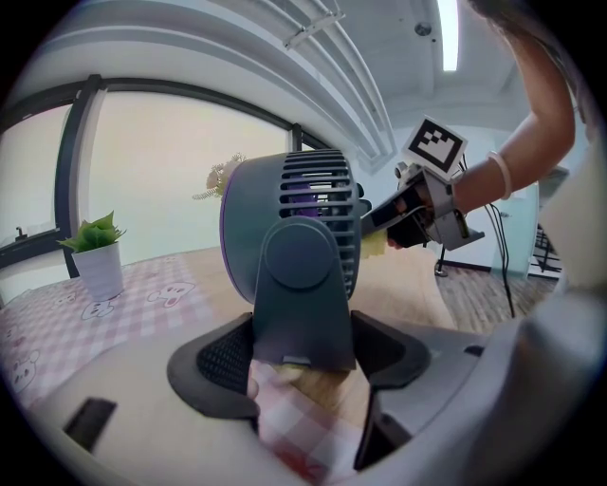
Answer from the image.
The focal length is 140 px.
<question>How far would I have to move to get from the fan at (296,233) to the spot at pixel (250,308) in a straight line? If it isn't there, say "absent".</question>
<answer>155mm</answer>
